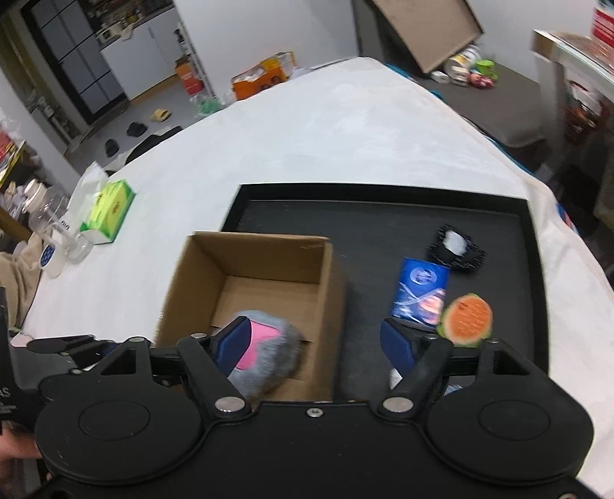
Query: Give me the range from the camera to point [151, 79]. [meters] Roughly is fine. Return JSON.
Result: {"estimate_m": 1.98}
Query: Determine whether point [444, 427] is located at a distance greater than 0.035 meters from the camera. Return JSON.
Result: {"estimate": true}
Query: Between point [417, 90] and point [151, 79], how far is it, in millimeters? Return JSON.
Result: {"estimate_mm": 2598}
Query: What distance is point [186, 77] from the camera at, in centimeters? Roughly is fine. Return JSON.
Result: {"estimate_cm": 170}
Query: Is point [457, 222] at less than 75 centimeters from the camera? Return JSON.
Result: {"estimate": true}
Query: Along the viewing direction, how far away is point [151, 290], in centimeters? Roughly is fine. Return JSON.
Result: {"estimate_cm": 40}
